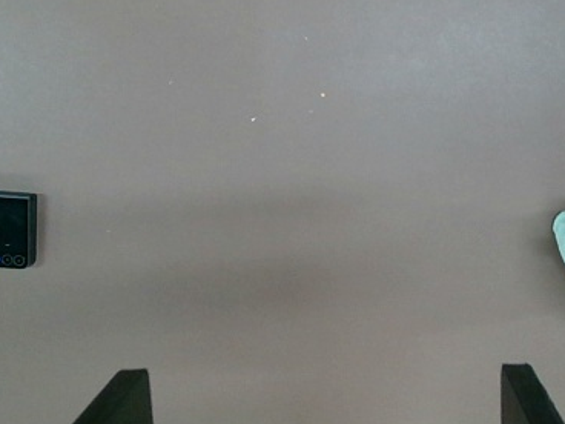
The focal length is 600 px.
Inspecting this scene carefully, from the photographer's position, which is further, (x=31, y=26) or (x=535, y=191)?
(x=31, y=26)

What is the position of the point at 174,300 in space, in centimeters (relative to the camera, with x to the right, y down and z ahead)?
(-11.9, 9.8, 70.6)

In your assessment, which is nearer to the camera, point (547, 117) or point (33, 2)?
point (547, 117)

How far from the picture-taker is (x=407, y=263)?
66.1cm

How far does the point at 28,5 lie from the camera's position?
0.666m

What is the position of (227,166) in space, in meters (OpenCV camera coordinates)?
(-0.058, -0.051, 0.669)

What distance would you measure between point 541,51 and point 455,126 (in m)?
0.123

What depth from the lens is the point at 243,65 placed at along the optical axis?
645 millimetres

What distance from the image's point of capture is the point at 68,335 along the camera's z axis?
0.731 meters

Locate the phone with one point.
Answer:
[0, 231]

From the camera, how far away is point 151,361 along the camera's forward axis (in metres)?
0.724

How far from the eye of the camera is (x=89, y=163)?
2.262 ft

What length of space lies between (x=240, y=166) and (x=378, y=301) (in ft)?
0.710

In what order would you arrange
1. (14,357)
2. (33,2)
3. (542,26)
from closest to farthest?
(542,26) → (33,2) → (14,357)

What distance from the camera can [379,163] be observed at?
64.4 cm

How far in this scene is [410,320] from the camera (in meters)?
0.673

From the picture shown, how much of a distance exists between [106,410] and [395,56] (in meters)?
0.549

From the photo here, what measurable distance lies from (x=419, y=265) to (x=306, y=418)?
22.4 centimetres
